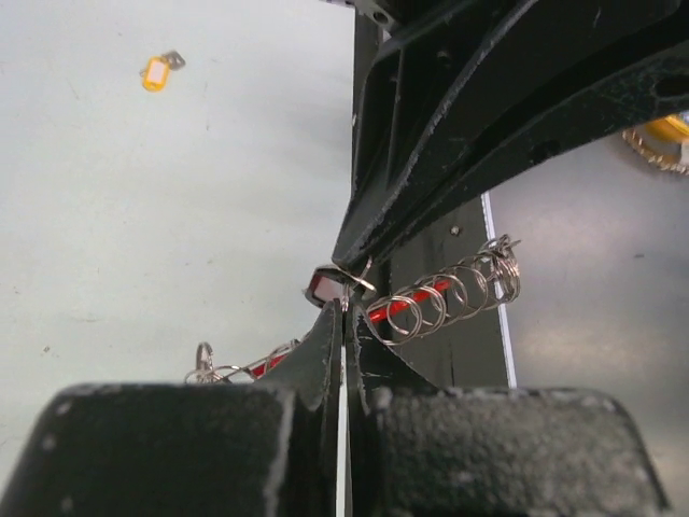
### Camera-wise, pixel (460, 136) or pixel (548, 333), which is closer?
Pixel (460, 136), I think.

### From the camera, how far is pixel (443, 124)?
0.121 m.

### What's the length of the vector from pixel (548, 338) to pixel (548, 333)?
I'd say 0.006 m.

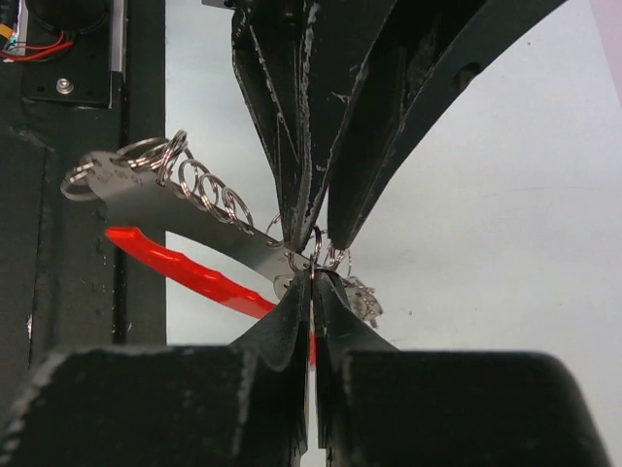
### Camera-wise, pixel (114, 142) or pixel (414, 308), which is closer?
Pixel (114, 142), I think.

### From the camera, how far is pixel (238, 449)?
0.032 m.

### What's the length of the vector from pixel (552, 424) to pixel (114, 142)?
I'd say 0.407 m.

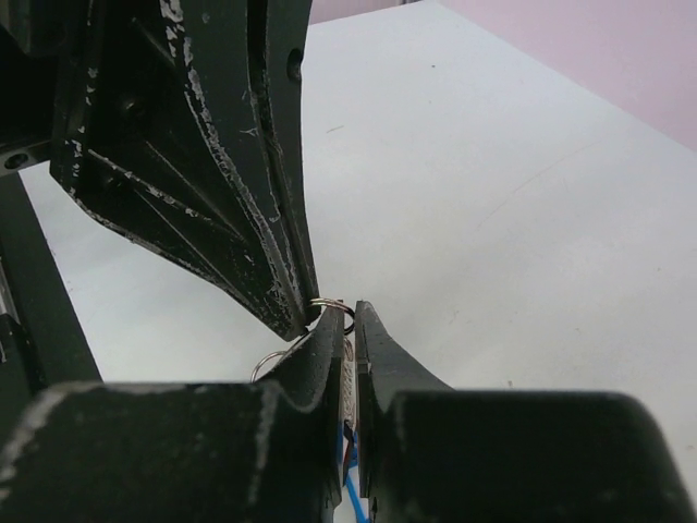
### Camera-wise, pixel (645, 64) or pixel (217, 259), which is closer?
Pixel (217, 259), I think.

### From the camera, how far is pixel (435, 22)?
0.739 m.

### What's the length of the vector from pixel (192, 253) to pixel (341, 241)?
I'd say 0.271 m.

